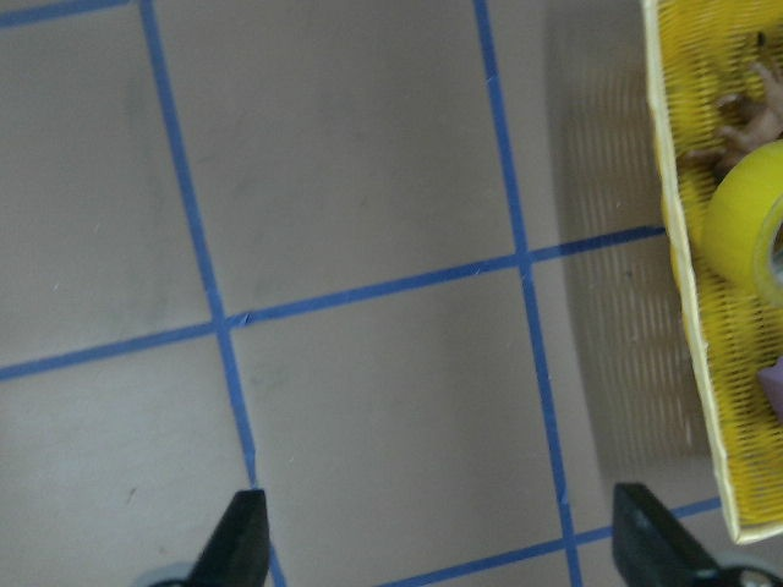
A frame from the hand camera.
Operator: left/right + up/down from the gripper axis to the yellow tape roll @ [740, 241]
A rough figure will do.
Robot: 23 centimetres right, 7 centimetres up.
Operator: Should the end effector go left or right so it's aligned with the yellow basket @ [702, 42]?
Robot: Right.
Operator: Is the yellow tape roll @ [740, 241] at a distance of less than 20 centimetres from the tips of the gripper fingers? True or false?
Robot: False.
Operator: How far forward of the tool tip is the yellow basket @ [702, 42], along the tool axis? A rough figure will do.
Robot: 30 centimetres.
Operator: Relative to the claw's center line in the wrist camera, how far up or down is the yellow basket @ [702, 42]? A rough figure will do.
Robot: 22 centimetres up.
